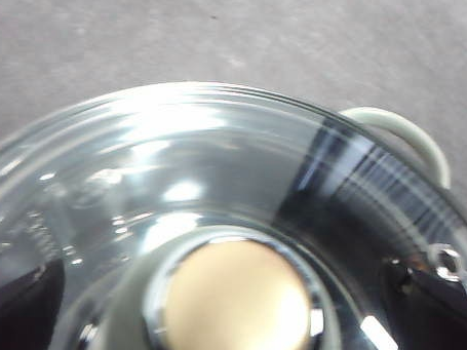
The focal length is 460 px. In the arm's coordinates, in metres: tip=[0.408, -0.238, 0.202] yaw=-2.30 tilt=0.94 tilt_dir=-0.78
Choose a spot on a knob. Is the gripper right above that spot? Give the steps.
Knob: pixel (236, 316)
Going straight down, the gripper lands at: (222, 272)
Offset right in the image ~ 0.003 m
Offset up in the image ~ -0.014 m
Image right, in the arm's axes = (cos(yaw), sin(yaw)) = (cos(-2.30), sin(-2.30)) = (-0.666, -0.746)
Image up, in the arm's axes = (-sin(yaw), cos(yaw)) = (0.746, -0.666)
Move = offset right * image right + offset up * image up = 0.003 * (-0.666, -0.746) + (-0.014) * (0.746, -0.666) = (-0.012, 0.007) m
Goal = tip + move = (0.408, -0.238) + (-0.012, 0.007) = (0.396, -0.231) m
Length of the move = sqrt((-0.012)**2 + 0.007**2) = 0.014 m
Lined up (within 0.02 m)? 0.014 < 0.02, so yes
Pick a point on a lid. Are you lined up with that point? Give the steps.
Lid: pixel (145, 158)
Going straight down, the gripper lands at: (222, 272)
Offset right in the image ~ -0.033 m
Offset up in the image ~ 0.080 m
Image right, in the arm's axes = (cos(yaw), sin(yaw)) = (cos(-2.30), sin(-2.30)) = (-0.666, -0.746)
Image up, in the arm's axes = (-sin(yaw), cos(yaw)) = (0.746, -0.666)
Move = offset right * image right + offset up * image up = -0.033 * (-0.666, -0.746) + 0.080 * (0.746, -0.666) = (0.082, -0.029) m
Goal = tip + move = (0.408, -0.238) + (0.082, -0.029) = (0.490, -0.267) m
Length of the move = sqrt(0.082**2 + (-0.029)**2) = 0.087 m
Lined up (within 0.02 m)? 0.087 >= 0.02, so no
